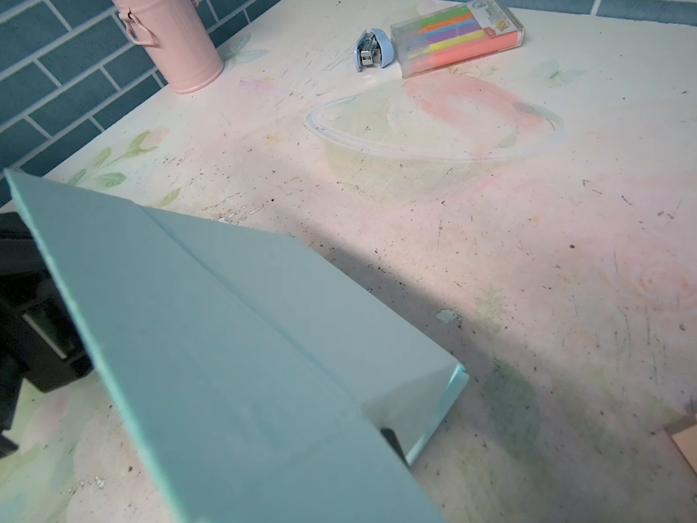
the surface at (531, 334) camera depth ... 7.6 inches.
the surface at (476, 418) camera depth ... 6.9 inches.
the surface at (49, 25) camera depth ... 18.1 inches.
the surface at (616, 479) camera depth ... 5.8 inches.
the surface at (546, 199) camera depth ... 9.6 inches.
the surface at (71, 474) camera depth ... 8.6 inches.
